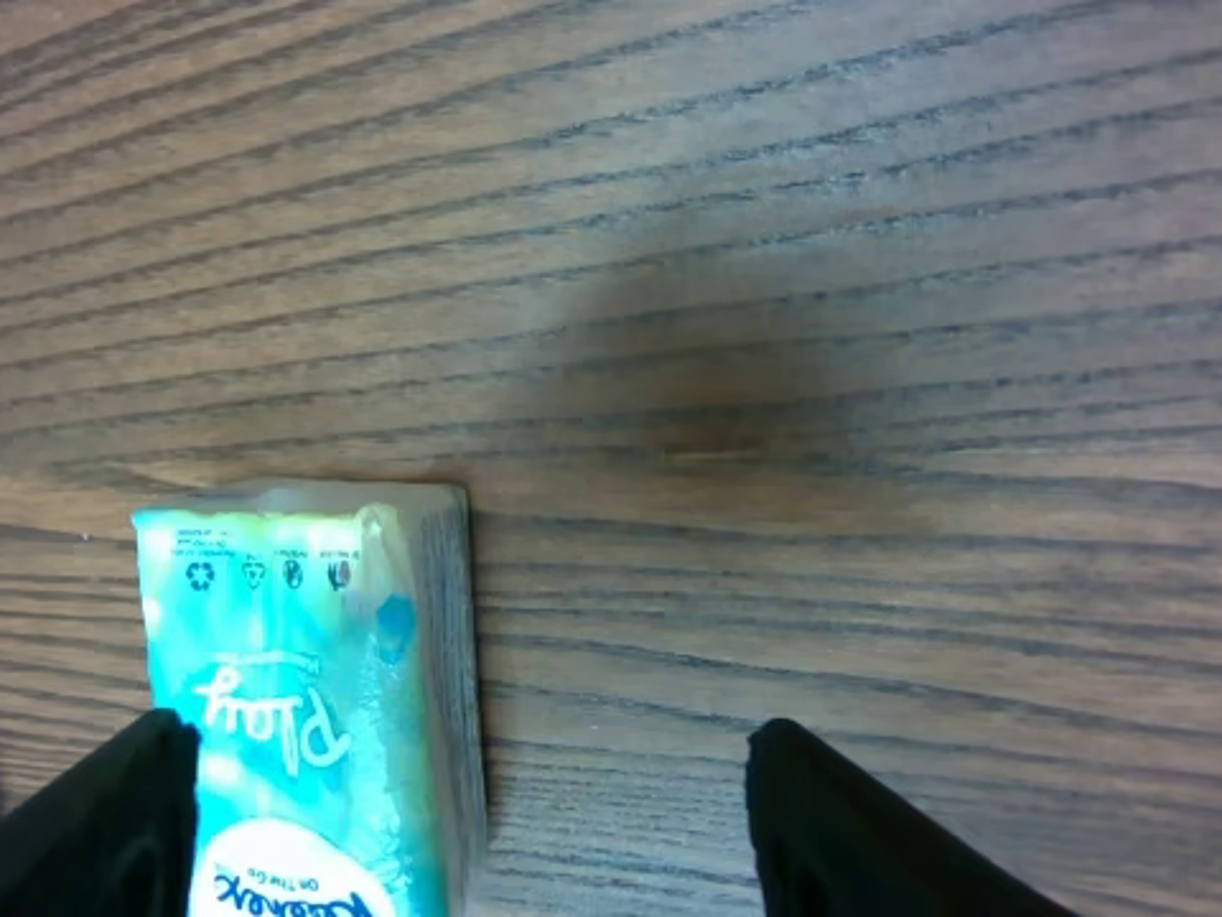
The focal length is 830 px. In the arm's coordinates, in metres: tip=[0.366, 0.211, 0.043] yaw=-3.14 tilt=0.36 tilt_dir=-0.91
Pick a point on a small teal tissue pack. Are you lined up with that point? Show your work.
Small teal tissue pack: pixel (311, 701)
Spot straight below the gripper: (561, 615)
Error right in the image: about -0.032 m
Error up in the image: about -0.005 m
Image right, in the arm's axes = (cos(yaw), sin(yaw)) = (cos(-3.14), sin(-3.14)) = (-1.000, -0.002)
Image up, in the arm's axes = (-sin(yaw), cos(yaw)) = (0.002, -1.000)
Move = error right * image right + error up * image up = -0.032 * (-1.000, -0.002) + (-0.005) * (0.002, -1.000) = (0.032, 0.005) m
Goal = tip + move = (0.366, 0.211) + (0.032, 0.005) = (0.398, 0.216) m
Distance to move = sqrt(0.032^2 + 0.005^2) = 0.032 m
Lined up (within 0.02 m)? 0.032 >= 0.02, so no
